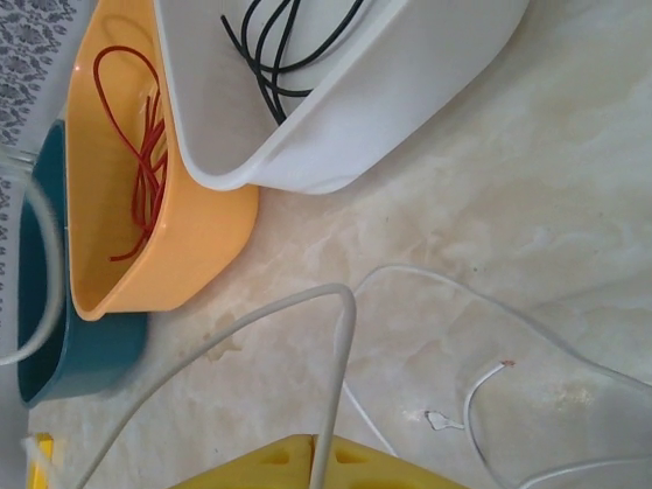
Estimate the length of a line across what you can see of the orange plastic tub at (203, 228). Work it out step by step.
Physical span ≈ 15.5 cm
Edges: (159, 50), (165, 309)
Apparent span = √((165 - 159)² + (309 - 50)²) = 259 px
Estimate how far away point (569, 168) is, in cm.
15.0
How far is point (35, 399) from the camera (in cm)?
36.8
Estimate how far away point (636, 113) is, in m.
0.137
